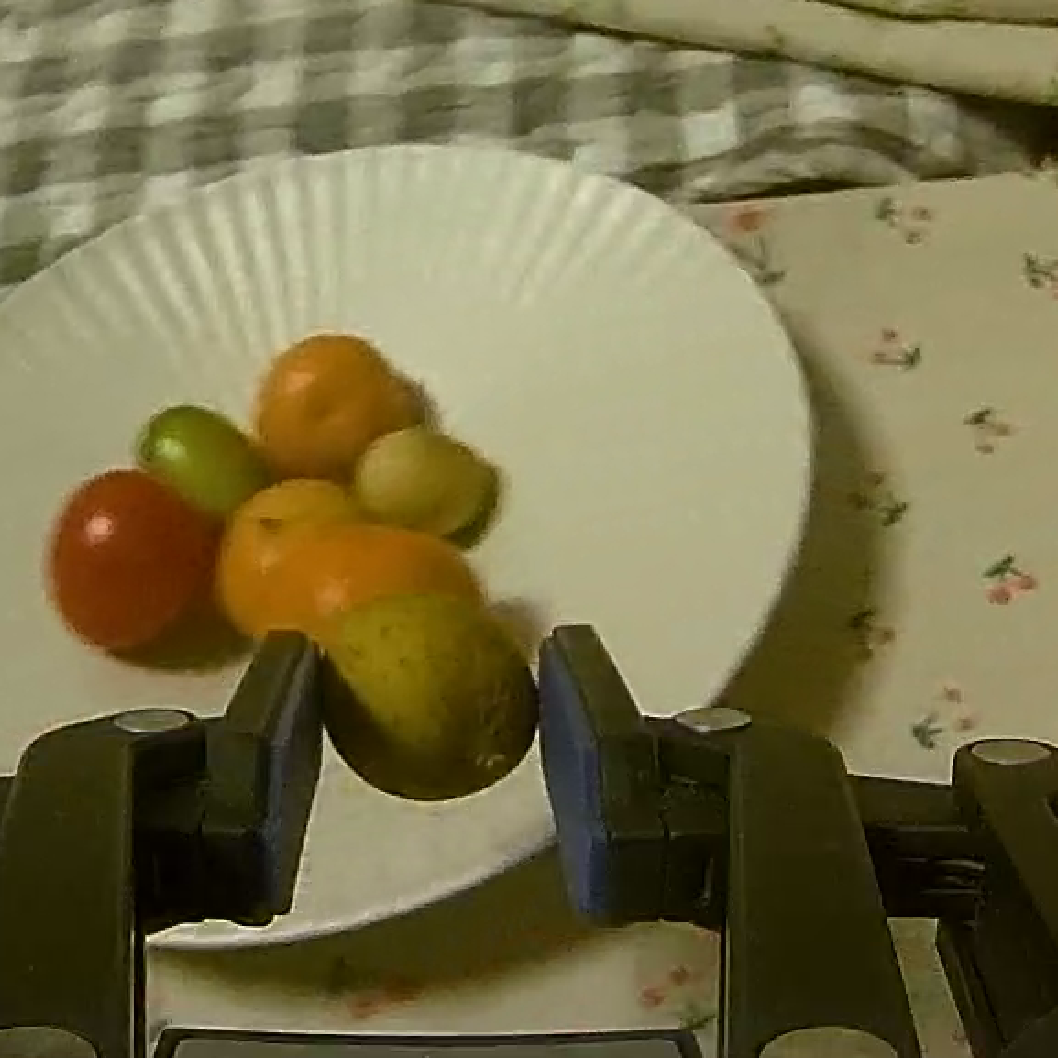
### Would a robot that believes the yellow-green fruit near (433,708) is further left than the red fruit near (129,558) in this view be mistaken?
yes

### To put the red fruit near (129,558) at the image centre by sliding the object itself, should it move right or left?
right

